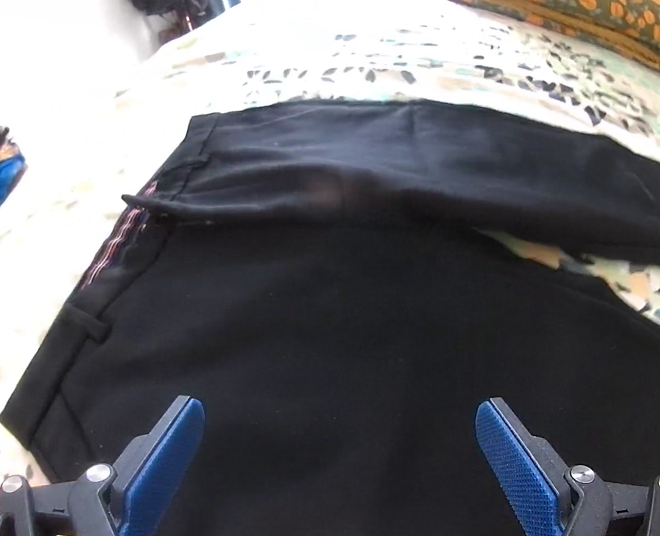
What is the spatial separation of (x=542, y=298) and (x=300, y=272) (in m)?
0.126

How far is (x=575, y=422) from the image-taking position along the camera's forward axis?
0.116 m

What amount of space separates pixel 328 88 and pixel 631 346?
1.159 ft

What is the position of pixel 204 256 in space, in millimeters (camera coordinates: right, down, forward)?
(-72, -8, 192)

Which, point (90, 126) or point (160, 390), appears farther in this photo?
point (90, 126)

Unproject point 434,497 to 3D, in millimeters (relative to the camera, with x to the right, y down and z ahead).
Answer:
(41, 89, 110)

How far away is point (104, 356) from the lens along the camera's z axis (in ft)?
0.519

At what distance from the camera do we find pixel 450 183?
0.192 meters

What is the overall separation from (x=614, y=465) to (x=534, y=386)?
63 millimetres

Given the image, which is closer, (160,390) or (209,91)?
(160,390)

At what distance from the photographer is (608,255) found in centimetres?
18.2

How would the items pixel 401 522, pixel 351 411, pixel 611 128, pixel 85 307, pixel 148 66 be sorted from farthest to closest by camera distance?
pixel 148 66, pixel 611 128, pixel 85 307, pixel 351 411, pixel 401 522

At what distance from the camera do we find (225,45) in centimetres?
52.1

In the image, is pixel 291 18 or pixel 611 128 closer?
pixel 611 128

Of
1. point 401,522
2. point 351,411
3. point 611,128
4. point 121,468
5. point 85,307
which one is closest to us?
point 121,468

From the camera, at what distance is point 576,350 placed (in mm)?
135

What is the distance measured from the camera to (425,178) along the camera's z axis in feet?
0.638

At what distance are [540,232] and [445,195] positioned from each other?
0.067m

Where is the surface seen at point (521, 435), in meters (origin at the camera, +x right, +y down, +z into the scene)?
(0.054, 0.046, 0.078)

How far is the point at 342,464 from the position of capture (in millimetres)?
121

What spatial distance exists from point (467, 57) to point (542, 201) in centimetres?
33.7

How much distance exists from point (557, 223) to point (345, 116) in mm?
191

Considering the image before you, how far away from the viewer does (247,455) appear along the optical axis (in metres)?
0.125
